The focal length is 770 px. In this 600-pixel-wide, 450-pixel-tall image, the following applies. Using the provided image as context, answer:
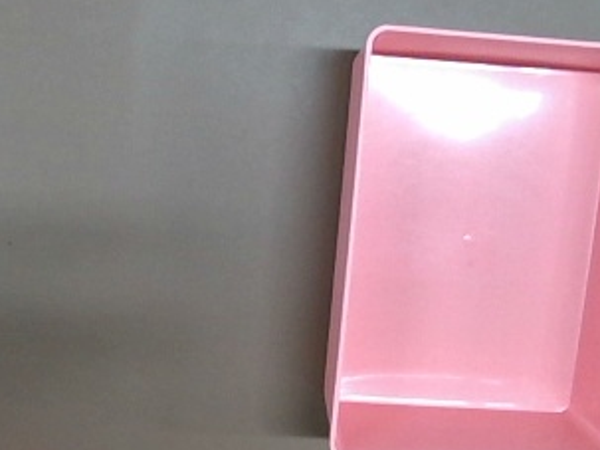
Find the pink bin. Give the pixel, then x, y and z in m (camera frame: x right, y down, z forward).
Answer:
(505, 443), at (0.169, 0.180, 0.642)

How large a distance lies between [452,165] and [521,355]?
18.1cm

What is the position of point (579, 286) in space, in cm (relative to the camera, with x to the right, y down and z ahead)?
(24.2, 5.4, 68.5)

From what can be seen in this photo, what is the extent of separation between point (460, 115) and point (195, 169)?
0.740ft

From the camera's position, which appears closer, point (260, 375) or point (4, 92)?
point (4, 92)

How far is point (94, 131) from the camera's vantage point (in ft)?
2.04

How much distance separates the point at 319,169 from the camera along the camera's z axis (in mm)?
646

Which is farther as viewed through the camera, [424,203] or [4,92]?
[424,203]

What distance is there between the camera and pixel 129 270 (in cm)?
64.2

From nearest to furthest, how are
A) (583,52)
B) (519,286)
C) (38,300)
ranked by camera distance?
1. (583,52)
2. (38,300)
3. (519,286)

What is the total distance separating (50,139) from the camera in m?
0.62

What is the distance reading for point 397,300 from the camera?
670mm

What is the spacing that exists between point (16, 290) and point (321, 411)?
0.933 ft

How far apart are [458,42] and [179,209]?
257 millimetres

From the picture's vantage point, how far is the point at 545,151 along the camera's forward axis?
2.178 feet

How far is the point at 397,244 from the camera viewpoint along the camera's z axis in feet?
2.17

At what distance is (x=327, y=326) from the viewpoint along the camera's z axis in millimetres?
668

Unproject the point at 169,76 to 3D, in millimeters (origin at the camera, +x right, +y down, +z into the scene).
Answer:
(-107, -121, 622)
